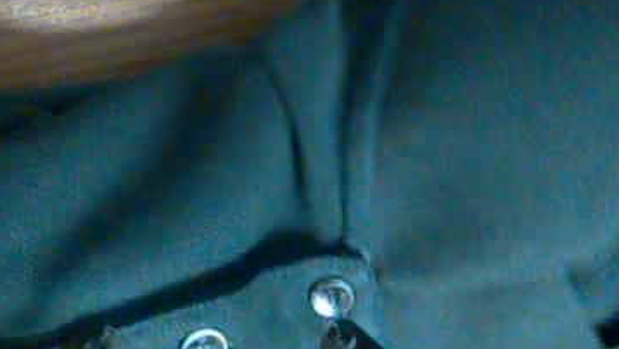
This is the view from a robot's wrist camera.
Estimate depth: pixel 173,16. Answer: 16.6 cm
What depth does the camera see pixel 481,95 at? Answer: 14.1 cm
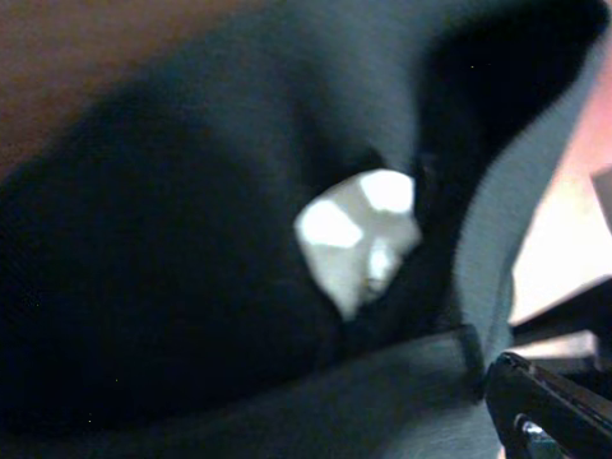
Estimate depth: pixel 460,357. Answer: 10.6 cm
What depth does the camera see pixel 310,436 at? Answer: 9.0 cm
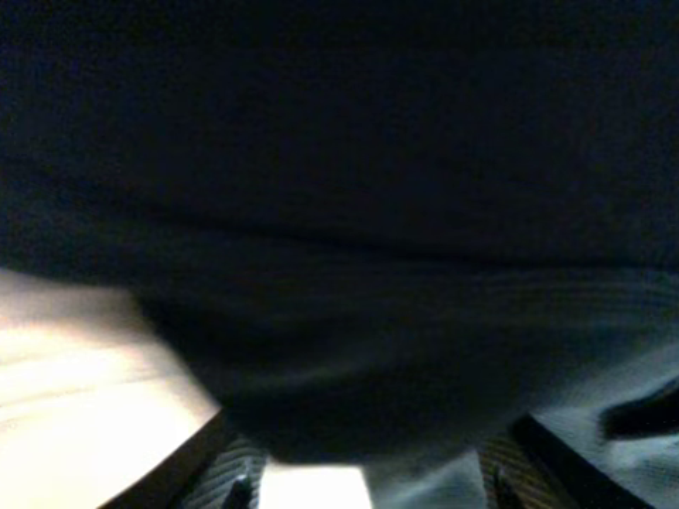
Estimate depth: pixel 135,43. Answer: 6.5 cm
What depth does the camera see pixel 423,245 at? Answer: 9.0 cm
